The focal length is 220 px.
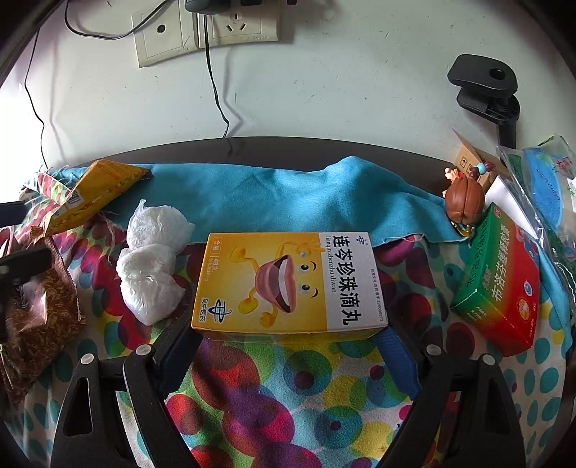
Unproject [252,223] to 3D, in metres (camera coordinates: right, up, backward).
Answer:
(-0.024, 0.015, -0.157)

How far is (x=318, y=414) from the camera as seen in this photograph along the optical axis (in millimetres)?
85

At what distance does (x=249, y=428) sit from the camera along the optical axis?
0.080 m

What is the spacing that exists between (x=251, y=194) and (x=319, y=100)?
141mm

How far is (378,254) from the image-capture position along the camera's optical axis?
0.138m

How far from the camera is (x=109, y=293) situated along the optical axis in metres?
0.120

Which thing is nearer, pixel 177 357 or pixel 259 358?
pixel 177 357

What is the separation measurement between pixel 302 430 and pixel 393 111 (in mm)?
299

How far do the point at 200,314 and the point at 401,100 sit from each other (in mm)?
278

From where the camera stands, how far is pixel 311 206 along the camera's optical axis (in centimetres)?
14.9

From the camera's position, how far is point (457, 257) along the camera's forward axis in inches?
5.46

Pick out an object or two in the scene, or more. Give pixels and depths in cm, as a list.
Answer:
- yellow box [289, 282]: 9.3 cm

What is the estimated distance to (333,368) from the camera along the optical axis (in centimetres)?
10.0

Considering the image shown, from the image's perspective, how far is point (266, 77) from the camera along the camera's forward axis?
0.622ft

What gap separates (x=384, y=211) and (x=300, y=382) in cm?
12.4

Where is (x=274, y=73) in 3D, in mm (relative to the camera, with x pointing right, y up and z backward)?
(-13, 183, -186)

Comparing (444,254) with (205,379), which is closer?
(205,379)
